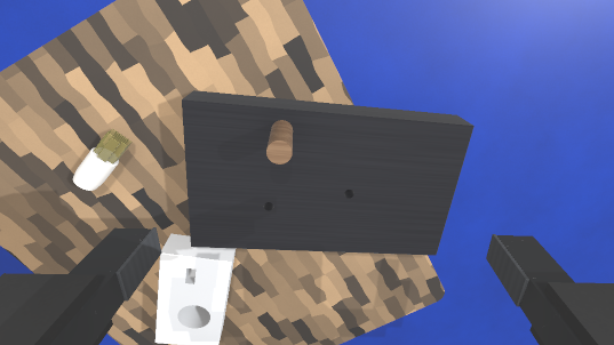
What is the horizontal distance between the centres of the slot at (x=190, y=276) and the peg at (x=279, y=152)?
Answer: 11.4 centimetres
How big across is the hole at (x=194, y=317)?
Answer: 2.1 centimetres
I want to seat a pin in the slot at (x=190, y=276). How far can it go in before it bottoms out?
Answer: 1.1 centimetres
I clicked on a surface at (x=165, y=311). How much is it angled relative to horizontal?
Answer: 0°
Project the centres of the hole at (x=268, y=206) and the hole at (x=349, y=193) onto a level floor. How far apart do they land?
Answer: 4.7 centimetres
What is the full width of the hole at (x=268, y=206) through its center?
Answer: 0.6 centimetres
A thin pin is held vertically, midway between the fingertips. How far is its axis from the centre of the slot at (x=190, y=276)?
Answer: 11.8 centimetres
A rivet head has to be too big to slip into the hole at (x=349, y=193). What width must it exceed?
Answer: 0.6 centimetres
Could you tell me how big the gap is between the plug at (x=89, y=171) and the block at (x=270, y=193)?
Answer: 3.4 centimetres
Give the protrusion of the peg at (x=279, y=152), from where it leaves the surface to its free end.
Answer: 3.2 centimetres
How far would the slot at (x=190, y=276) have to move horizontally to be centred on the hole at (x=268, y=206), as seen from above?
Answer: 7.2 centimetres
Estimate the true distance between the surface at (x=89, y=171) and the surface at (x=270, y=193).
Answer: 9.9 centimetres
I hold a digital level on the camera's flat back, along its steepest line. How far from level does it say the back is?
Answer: 25°
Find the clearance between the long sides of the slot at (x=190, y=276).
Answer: 0.6 centimetres
